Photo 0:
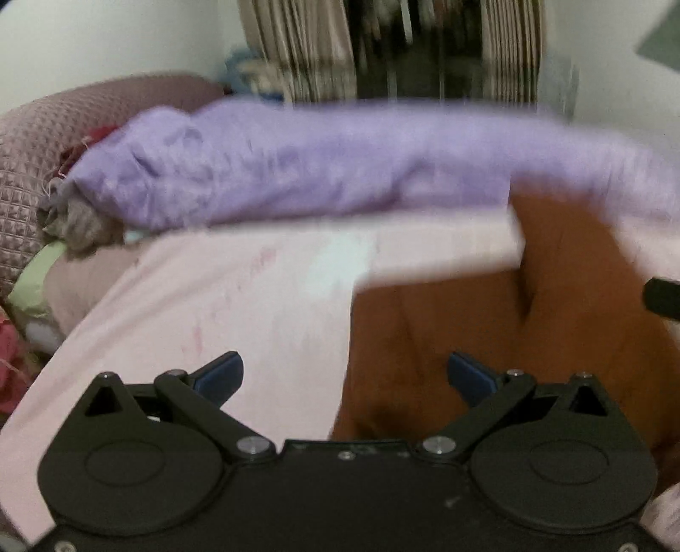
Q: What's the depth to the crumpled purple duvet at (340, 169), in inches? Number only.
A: 23.3
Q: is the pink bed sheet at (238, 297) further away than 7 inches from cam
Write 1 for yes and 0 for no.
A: 1
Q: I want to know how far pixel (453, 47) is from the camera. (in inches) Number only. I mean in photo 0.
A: 92.6
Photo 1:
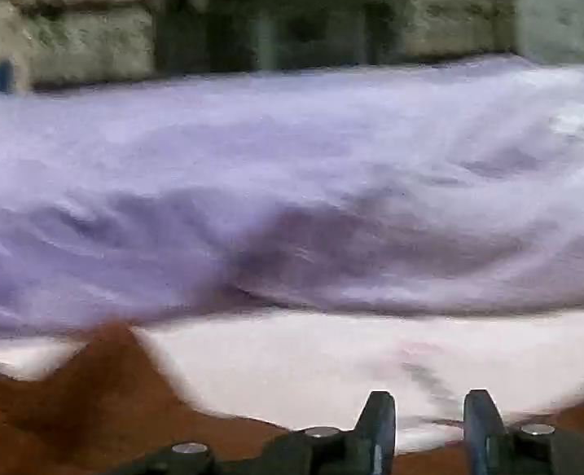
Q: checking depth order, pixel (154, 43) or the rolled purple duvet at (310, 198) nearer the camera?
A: rolled purple duvet at (310, 198)
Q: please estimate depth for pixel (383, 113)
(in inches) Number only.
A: 23.8
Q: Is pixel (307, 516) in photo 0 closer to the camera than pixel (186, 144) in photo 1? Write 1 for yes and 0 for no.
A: 1
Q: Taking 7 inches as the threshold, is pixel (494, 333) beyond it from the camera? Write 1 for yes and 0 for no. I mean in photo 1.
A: 1
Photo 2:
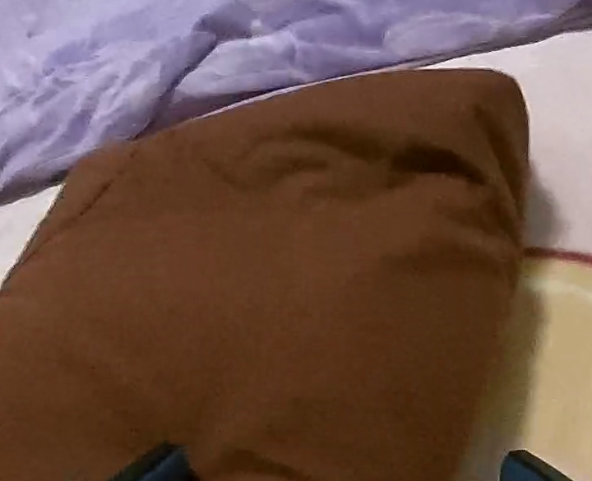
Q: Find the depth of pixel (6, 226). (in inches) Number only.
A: 22.5
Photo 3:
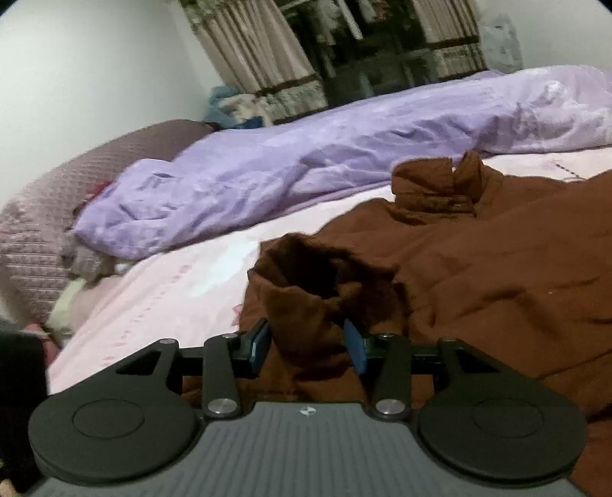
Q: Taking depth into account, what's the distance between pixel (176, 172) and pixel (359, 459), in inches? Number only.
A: 43.6
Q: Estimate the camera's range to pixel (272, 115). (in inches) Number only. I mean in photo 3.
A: 82.3
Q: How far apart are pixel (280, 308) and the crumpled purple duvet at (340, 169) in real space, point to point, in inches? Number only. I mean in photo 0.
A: 13.0
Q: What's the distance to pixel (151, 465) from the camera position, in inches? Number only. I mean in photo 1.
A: 3.4
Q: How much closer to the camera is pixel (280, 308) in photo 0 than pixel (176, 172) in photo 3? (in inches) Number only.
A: 22.6
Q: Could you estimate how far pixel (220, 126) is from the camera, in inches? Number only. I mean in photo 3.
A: 83.9
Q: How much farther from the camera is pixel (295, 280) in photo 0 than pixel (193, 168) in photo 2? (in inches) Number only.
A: 7.6
